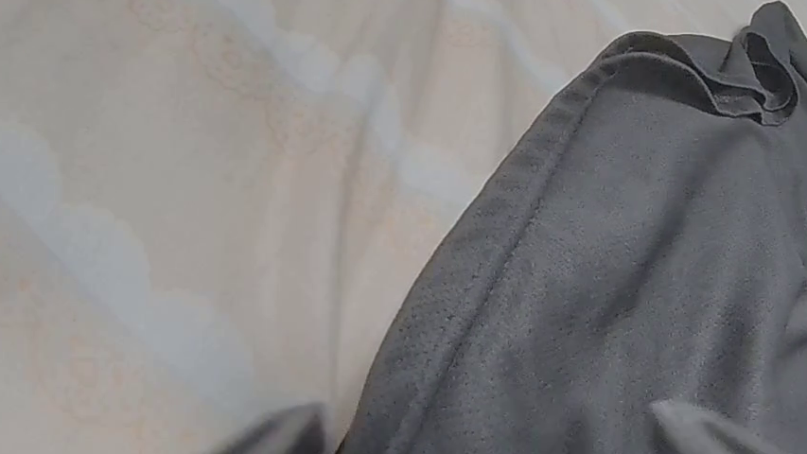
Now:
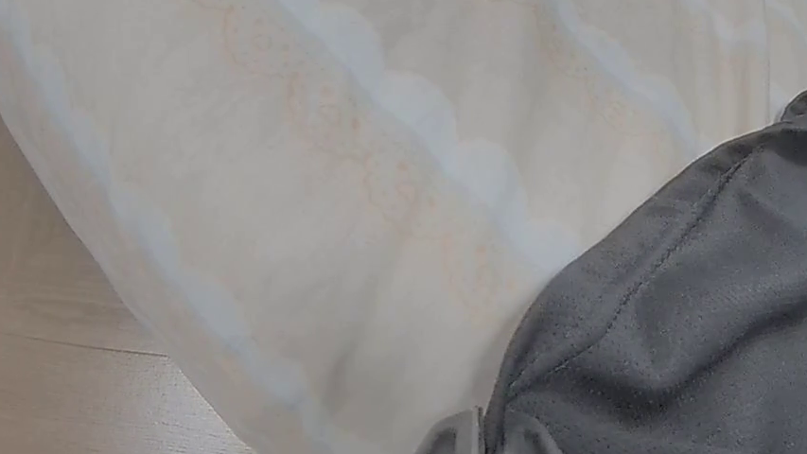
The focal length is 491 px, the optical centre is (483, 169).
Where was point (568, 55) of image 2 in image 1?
out of view
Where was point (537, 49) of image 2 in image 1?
out of view
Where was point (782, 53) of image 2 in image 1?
out of view
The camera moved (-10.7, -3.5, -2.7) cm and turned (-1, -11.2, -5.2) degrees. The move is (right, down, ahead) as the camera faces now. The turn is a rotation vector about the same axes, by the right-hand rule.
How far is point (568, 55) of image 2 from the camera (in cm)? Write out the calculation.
In image 1: out of view, so can't triangulate
Depth ≈ 16.0 cm
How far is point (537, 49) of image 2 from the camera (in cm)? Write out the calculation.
In image 1: out of view, so can't triangulate
Depth ≈ 15.6 cm
